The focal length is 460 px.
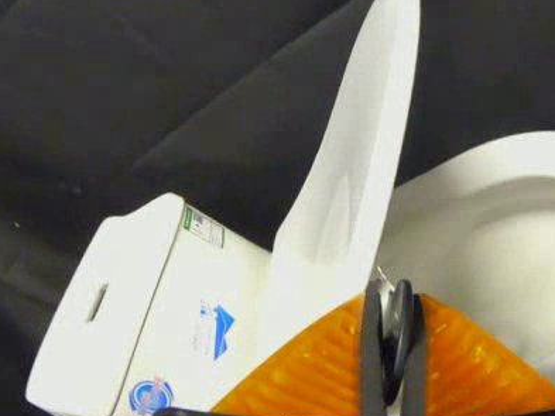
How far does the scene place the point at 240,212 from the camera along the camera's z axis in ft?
3.09

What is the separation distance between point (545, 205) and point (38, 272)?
113.7 centimetres

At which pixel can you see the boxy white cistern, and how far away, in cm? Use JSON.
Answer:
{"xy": [156, 295], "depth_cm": 48.9}

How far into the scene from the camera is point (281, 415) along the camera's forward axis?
9.3 cm

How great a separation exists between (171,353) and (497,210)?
0.41 meters

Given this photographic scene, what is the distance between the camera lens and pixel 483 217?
0.52 m

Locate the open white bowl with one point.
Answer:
(523, 260)

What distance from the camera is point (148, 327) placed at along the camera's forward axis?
1.502 feet

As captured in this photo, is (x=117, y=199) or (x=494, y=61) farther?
(x=117, y=199)

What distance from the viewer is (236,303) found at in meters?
0.57

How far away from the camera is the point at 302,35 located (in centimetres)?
66.6

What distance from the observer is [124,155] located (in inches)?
33.64

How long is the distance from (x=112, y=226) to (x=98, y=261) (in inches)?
3.09

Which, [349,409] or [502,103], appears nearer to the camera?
[349,409]

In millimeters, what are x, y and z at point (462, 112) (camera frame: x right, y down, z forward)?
(323, -189, 750)

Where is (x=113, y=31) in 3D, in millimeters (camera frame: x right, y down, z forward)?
(-286, -308, 681)

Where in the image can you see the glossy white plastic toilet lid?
(360,154)

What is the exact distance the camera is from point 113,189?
0.92 metres

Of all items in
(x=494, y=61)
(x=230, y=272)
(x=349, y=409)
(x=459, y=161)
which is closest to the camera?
(x=349, y=409)

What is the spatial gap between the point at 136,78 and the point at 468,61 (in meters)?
0.56
